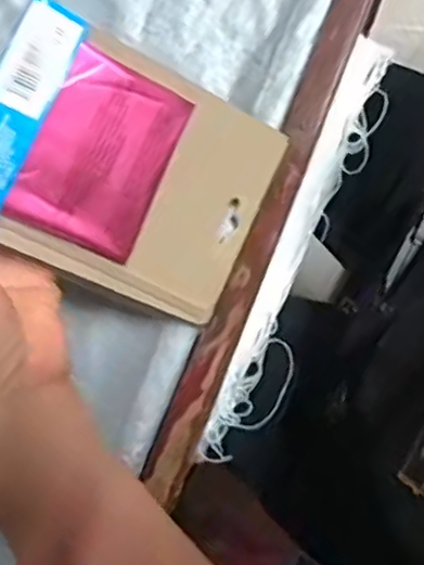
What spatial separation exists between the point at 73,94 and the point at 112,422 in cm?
18.2

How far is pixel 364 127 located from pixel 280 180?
0.661 ft

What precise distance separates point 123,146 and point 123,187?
0.020 meters

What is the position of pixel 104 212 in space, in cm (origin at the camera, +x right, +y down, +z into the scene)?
(-5.3, -3.5, 32.9)

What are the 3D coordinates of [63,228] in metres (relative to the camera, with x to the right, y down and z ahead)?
(-0.072, -0.027, 0.323)

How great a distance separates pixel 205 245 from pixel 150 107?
0.266 feet

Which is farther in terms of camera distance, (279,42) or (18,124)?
(279,42)

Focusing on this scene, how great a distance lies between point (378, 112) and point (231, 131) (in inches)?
9.01

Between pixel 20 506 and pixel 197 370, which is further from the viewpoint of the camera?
pixel 197 370

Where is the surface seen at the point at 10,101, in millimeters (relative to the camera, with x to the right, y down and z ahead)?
(-94, -84, 305)

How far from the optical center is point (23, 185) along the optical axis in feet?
1.032

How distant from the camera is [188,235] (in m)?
0.359

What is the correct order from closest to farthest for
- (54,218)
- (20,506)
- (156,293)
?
(20,506)
(54,218)
(156,293)

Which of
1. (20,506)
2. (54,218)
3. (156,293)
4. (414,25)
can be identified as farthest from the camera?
(414,25)

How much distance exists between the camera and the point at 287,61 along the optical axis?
36.8 cm

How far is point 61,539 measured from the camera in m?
0.295

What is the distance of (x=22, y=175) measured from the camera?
1.028 feet

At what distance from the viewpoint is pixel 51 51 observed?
30.4 cm

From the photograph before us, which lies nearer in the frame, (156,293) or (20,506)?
(20,506)

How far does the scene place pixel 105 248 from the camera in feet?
1.091

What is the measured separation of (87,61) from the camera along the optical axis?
1.013ft

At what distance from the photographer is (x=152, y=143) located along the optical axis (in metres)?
0.331

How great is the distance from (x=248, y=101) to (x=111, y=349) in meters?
0.161
